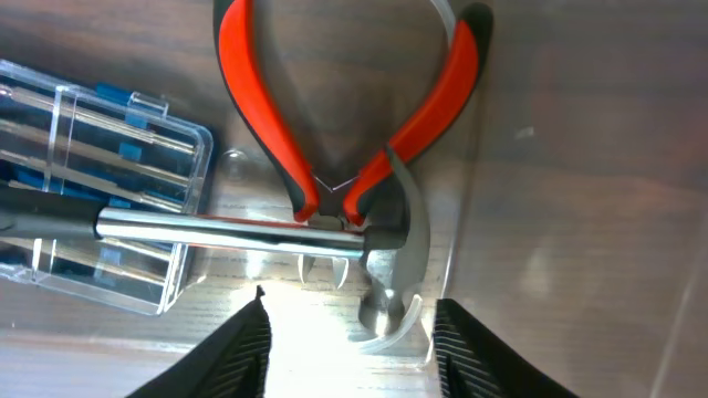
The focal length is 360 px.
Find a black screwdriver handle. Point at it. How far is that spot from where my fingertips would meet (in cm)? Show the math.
Where the fingertips would meet: at (350, 329), depth ≈ 9.5 cm
Black screwdriver handle: at (40, 215), depth ≈ 11.1 cm
Forward = object depth − fingertip depth = 11.1 − 9.5 = 1.6 cm
Right of the fingertips ≈ -9.7 cm
Down from the fingertips ≈ -2.9 cm
Straight-line distance = √(forward² + right² + down²) = √(1.6² + (-9.7)² + (-2.9)²) = 10.2 cm
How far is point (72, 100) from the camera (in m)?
0.121
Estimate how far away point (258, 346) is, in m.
0.085
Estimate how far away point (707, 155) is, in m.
0.139
